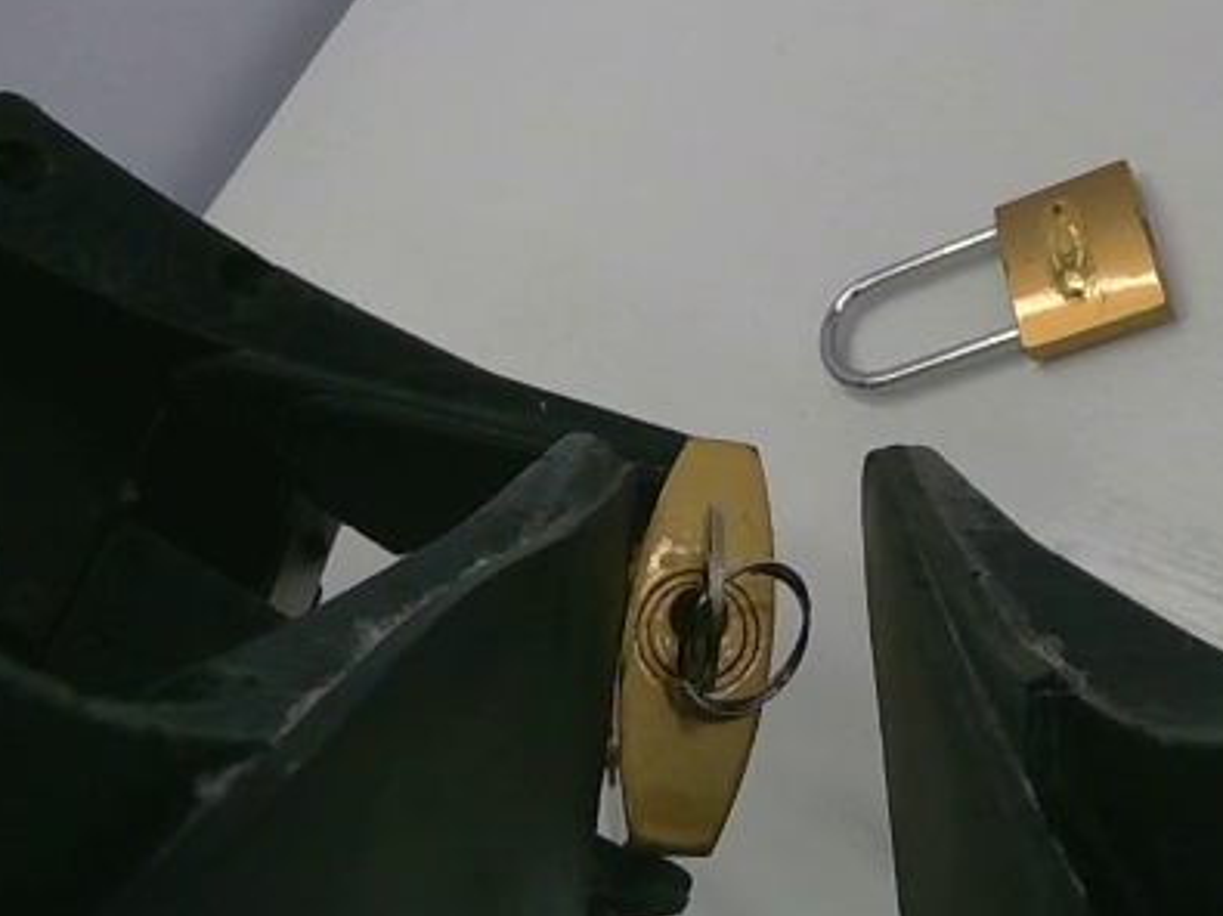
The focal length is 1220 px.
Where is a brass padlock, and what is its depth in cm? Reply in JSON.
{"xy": [1075, 249], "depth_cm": 37.4}
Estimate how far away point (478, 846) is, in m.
0.077
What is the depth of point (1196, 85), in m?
0.398
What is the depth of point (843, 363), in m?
0.414
